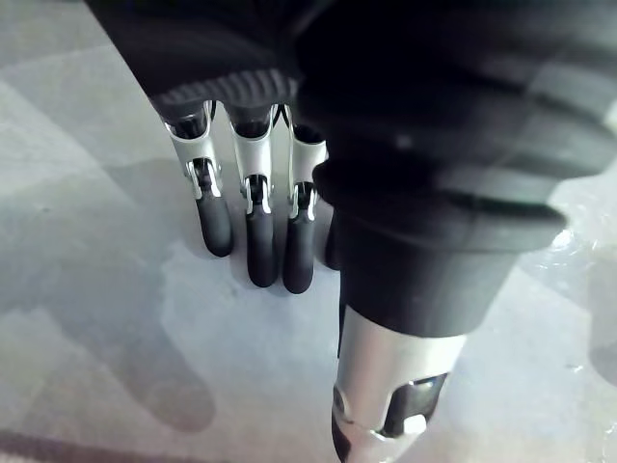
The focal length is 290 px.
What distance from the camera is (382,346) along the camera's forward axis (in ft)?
0.236

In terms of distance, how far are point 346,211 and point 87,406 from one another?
180 millimetres

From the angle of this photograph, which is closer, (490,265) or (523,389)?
(490,265)

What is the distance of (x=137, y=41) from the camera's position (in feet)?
0.236

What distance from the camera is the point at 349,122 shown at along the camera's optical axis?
56 mm

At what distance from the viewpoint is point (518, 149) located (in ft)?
0.173

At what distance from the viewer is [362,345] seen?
0.077 metres

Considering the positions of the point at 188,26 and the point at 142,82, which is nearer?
the point at 188,26

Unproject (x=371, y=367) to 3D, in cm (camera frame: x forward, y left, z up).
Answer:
(7.7, -1.5, -3.4)

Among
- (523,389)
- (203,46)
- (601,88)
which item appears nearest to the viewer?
(601,88)

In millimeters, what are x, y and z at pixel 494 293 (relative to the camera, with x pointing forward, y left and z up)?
(69, -42, -13)

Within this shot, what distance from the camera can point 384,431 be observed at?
86mm

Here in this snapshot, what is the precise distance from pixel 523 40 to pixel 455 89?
12 millimetres

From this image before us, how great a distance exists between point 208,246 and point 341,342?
10.7 centimetres

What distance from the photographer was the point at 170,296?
0.165 m

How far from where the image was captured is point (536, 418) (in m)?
0.155

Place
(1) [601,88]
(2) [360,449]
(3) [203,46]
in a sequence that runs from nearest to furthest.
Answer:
(1) [601,88] < (3) [203,46] < (2) [360,449]

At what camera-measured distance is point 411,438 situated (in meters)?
0.086

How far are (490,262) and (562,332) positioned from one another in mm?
159

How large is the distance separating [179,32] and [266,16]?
0.080 feet

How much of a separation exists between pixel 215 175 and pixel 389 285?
0.382 ft

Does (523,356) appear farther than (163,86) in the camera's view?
Yes

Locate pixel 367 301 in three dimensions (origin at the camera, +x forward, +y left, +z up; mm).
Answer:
(70, -12, -15)
